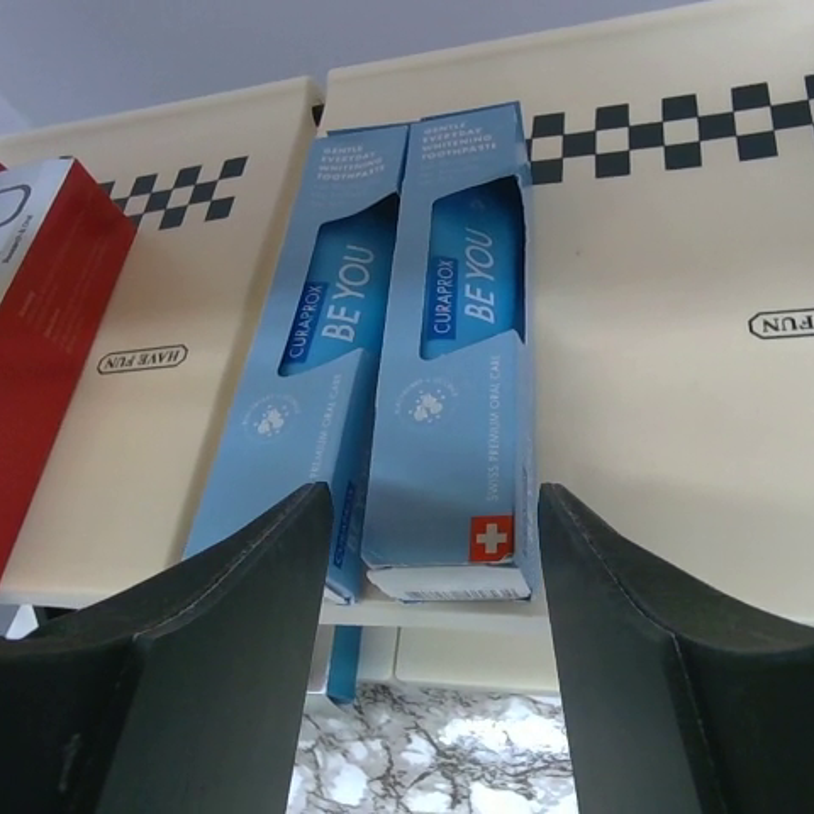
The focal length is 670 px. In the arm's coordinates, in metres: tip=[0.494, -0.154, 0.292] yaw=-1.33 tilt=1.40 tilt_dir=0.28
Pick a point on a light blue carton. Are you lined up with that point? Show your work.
Light blue carton: pixel (299, 424)
Going straight down, the gripper lands at: (433, 508)
Offset right in the image: about -0.037 m
Offset up in the image: about 0.028 m
Image right, in the arm's axes = (cos(yaw), sin(yaw)) = (cos(-1.33), sin(-1.33)) = (0.238, -0.971)
Image up, in the arm's axes = (-sin(yaw), cos(yaw)) = (0.971, 0.238)
Move = offset right * image right + offset up * image up = -0.037 * (0.238, -0.971) + 0.028 * (0.971, 0.238) = (0.018, 0.043) m
New position = tip + move = (0.494, -0.154) + (0.018, 0.043) = (0.512, -0.111) m
Distance to move = sqrt(0.018^2 + 0.043^2) = 0.047 m
Lined up (within 0.02 m)? 0.047 >= 0.02, so no
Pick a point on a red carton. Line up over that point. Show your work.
Red carton: pixel (7, 304)
Going straight down, the gripper lands at: (433, 508)
Offset right in the image: about -0.152 m
Offset up in the image: about 0.089 m
Image right, in the arm's axes = (cos(yaw), sin(yaw)) = (cos(-1.33), sin(-1.33)) = (0.238, -0.971)
Image up, in the arm's axes = (-sin(yaw), cos(yaw)) = (0.971, 0.238)
Move = offset right * image right + offset up * image up = -0.152 * (0.238, -0.971) + 0.089 * (0.971, 0.238) = (0.050, 0.169) m
New position = tip + move = (0.494, -0.154) + (0.050, 0.169) = (0.544, 0.015) m
Distance to move = sqrt(0.050^2 + 0.169^2) = 0.176 m
Lined up before moving (within 0.02 m)? 0.176 >= 0.02, so no
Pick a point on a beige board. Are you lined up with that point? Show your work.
Beige board: pixel (207, 168)
Going straight down, the gripper lands at: (433, 508)
Offset right in the image: about -0.117 m
Offset up in the image: about 0.188 m
Image right, in the arm's axes = (cos(yaw), sin(yaw)) = (cos(-1.33), sin(-1.33)) = (0.238, -0.971)
Image up, in the arm's axes = (-sin(yaw), cos(yaw)) = (0.971, 0.238)
Move = offset right * image right + offset up * image up = -0.117 * (0.238, -0.971) + 0.188 * (0.971, 0.238) = (0.155, 0.158) m
New position = tip + move = (0.494, -0.154) + (0.155, 0.158) = (0.649, 0.004) m
Distance to move = sqrt(0.155^2 + 0.158^2) = 0.221 m
Lined up (within 0.02 m)? 0.221 >= 0.02, so no
